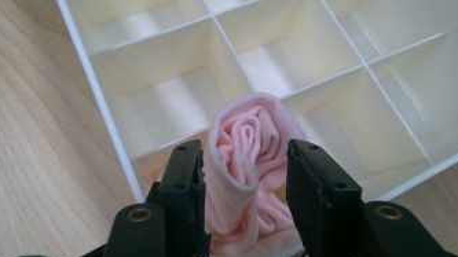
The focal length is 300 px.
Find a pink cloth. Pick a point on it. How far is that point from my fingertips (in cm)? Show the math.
Where the fingertips would meet: at (243, 165), depth ~ 11.2 cm
Pink cloth: at (253, 129), depth ~ 12.6 cm
Forward = object depth - fingertip depth = 12.6 - 11.2 = 1.4 cm
Right of the fingertips ~ 0.6 cm
Down from the fingertips ~ -1.4 cm
Distance = sqrt(forward**2 + right**2 + down**2) = sqrt(1.4**2 + 0.6**2 + (-1.4)**2) = 2.1 cm
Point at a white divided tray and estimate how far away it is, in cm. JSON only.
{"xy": [208, 32], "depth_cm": 16.7}
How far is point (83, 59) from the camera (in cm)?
11.1
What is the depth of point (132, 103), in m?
0.189
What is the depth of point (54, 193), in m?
0.170
